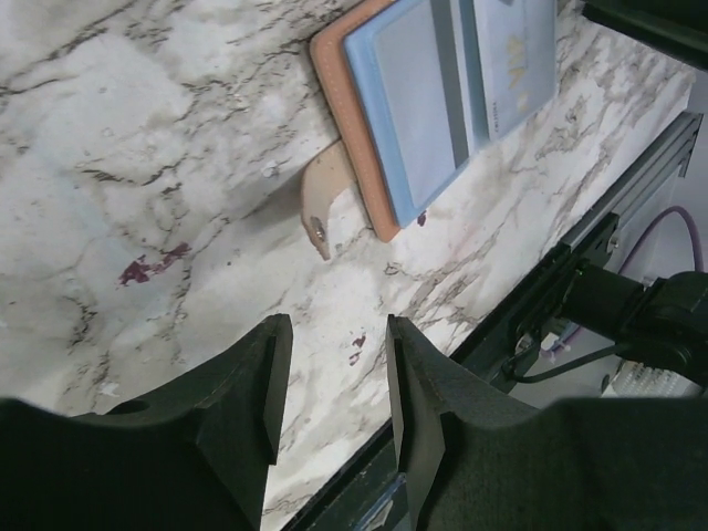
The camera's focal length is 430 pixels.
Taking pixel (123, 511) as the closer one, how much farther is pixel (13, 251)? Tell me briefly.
Approximately 7.3 cm.

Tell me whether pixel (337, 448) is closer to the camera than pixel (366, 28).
nope

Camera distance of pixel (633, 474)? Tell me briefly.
Depth: 3.0 cm.

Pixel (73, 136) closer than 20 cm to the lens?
yep

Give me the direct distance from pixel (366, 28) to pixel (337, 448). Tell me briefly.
Estimated: 24.1 cm.

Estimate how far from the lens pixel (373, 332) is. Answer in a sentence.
That's 25.8 cm.

